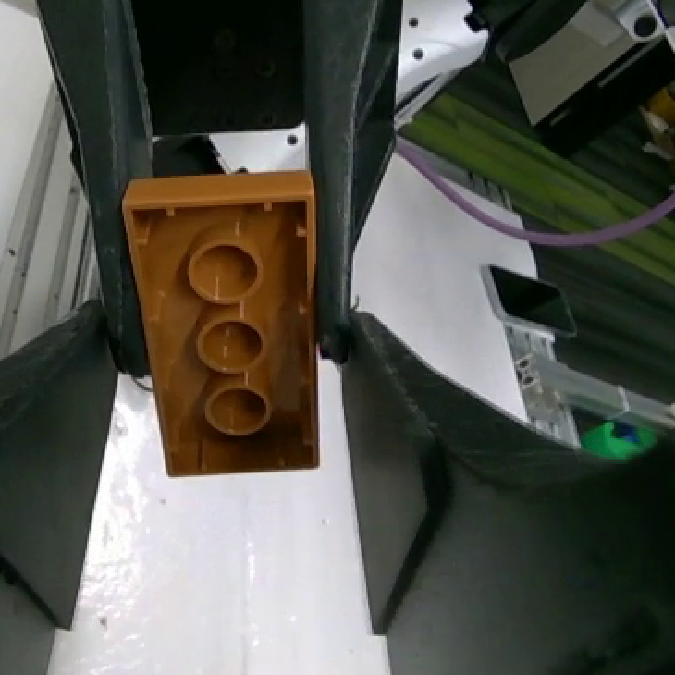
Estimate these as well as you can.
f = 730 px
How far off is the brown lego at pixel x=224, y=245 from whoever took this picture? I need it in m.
0.126 m
